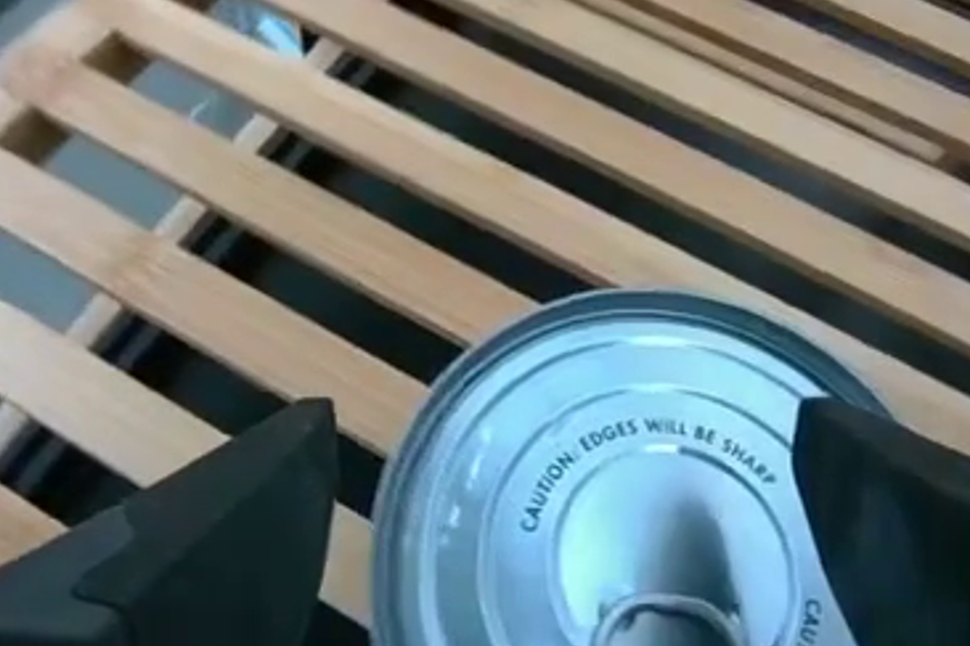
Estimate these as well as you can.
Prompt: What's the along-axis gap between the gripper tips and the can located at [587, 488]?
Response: 0.9 centimetres

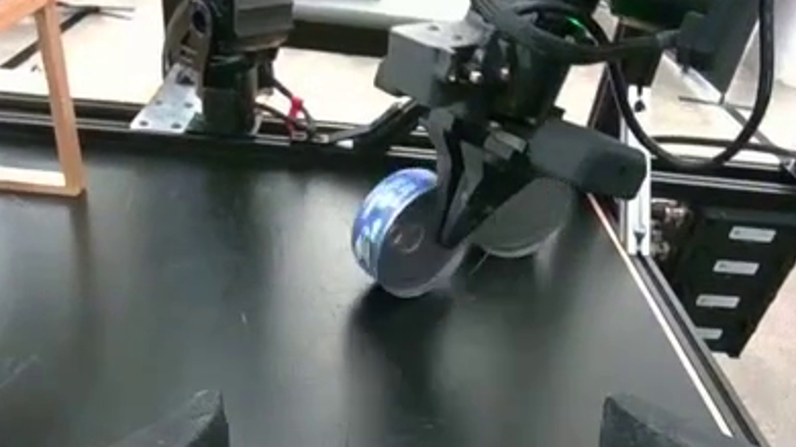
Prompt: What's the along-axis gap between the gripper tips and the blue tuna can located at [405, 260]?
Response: 32.6 centimetres

